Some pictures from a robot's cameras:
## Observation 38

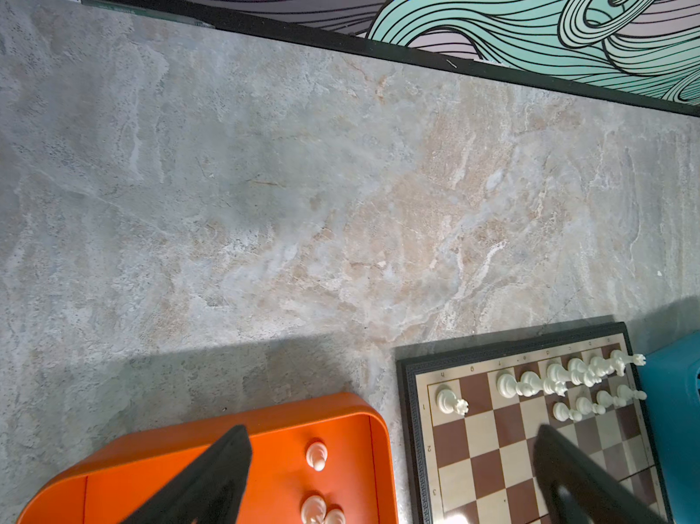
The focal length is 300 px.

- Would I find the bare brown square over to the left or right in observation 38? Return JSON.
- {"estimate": "right"}
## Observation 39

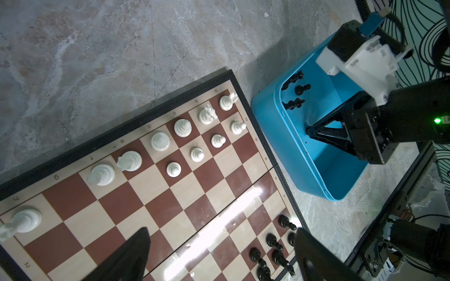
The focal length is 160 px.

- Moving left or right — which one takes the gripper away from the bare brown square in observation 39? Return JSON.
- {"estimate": "right"}
